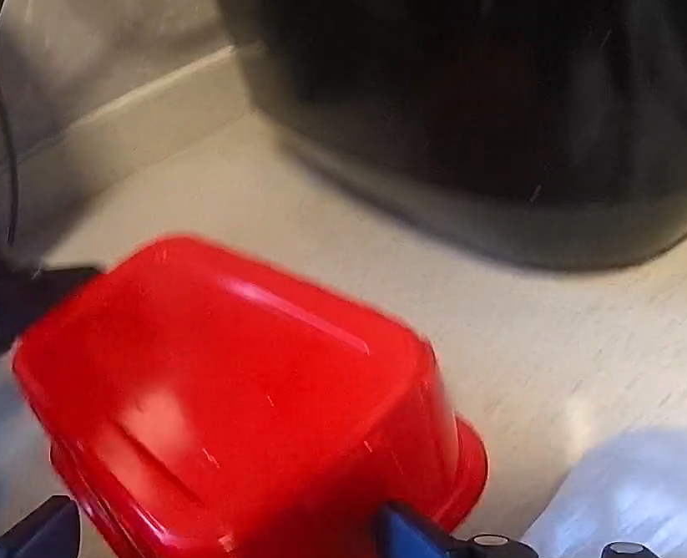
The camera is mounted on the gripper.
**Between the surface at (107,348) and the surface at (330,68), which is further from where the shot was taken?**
surface at (330,68)

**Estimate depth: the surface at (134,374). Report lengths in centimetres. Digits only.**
14.9

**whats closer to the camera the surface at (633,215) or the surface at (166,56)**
surface at (633,215)

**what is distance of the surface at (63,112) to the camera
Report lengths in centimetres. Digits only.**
45.3

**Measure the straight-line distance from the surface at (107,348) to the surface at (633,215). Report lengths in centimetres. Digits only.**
20.3

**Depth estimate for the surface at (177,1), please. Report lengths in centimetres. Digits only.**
46.8

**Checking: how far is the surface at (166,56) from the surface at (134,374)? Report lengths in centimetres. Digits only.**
40.3

